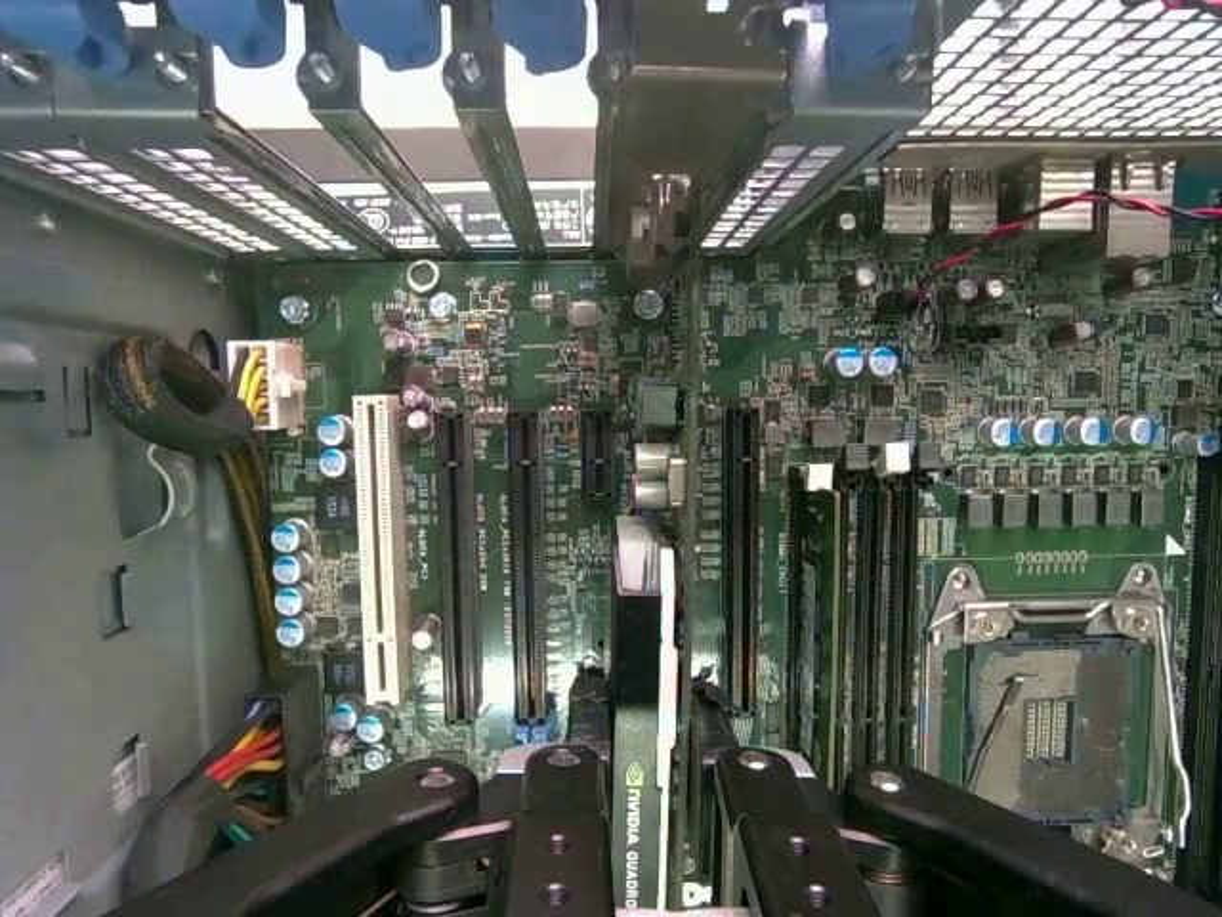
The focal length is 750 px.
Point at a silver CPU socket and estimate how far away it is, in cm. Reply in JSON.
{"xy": [1041, 707], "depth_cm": 22.7}
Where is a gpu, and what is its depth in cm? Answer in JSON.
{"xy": [644, 669], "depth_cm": 13.0}
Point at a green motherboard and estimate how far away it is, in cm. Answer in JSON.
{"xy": [478, 344], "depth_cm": 21.4}
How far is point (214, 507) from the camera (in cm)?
20.1
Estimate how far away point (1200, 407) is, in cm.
22.2
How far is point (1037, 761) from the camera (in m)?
0.228
